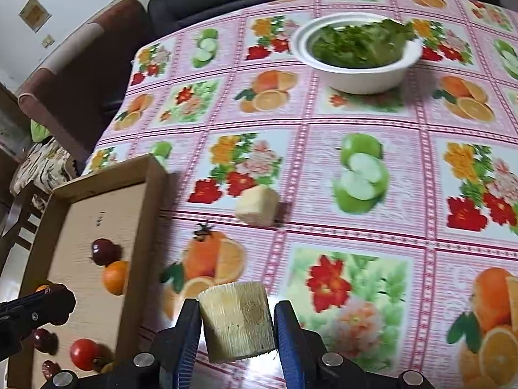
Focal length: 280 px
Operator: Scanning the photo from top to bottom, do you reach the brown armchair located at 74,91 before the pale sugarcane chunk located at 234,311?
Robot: Yes.
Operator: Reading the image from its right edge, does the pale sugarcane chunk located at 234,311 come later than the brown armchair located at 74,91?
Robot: No.
